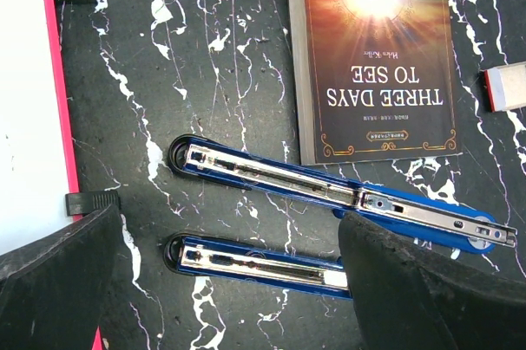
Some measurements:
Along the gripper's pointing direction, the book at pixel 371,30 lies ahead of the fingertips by 19.6 centimetres.
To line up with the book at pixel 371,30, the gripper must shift right.
